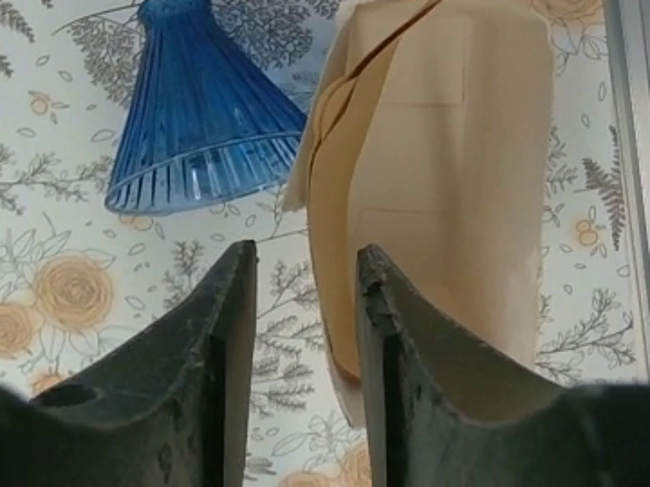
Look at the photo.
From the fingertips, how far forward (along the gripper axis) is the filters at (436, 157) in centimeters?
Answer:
5.0 cm
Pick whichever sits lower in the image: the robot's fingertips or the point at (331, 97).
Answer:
the robot's fingertips
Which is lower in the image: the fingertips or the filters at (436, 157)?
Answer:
the fingertips
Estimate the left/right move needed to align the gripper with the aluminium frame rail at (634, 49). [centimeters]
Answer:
16.0 cm to the right
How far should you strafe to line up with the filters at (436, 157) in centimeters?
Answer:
3.7 cm to the right
